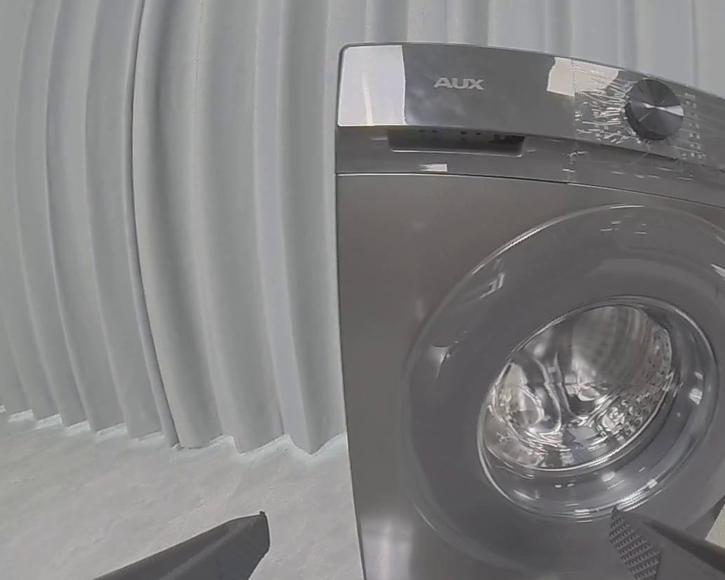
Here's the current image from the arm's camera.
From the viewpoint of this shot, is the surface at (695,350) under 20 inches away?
Yes
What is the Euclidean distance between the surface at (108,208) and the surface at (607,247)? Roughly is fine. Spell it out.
Forty-five inches
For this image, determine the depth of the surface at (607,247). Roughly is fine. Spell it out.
Eleven inches
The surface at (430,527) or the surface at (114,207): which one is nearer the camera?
The surface at (430,527)
